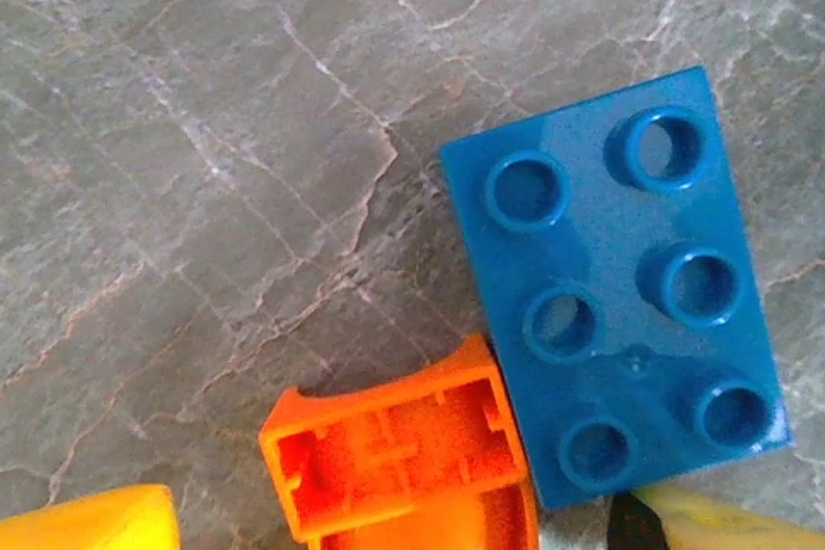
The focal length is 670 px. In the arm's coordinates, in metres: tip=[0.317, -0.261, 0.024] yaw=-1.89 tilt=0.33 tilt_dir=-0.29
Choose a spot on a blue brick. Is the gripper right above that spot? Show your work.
Blue brick: at (621, 297)
Spot straight below the gripper: (382, 520)
Offset right in the picture ~ 0.029 m
Offset up in the picture ~ 0.033 m
Picture right, in the arm's axes = (cos(yaw), sin(yaw)) = (cos(-1.89), sin(-1.89)) = (-0.314, -0.949)
Picture up, in the arm's axes = (-sin(yaw), cos(yaw)) = (0.949, -0.314)
Move = offset right * picture right + offset up * picture up = 0.029 * (-0.314, -0.949) + 0.033 * (0.949, -0.314) = (0.022, -0.038) m
New position = tip + move = (0.317, -0.261) + (0.022, -0.038) = (0.339, -0.299) m
Distance to move = sqrt(0.022**2 + (-0.038)**2) = 0.044 m
Lined up (within 0.02 m)? 0.044 >= 0.02, so no
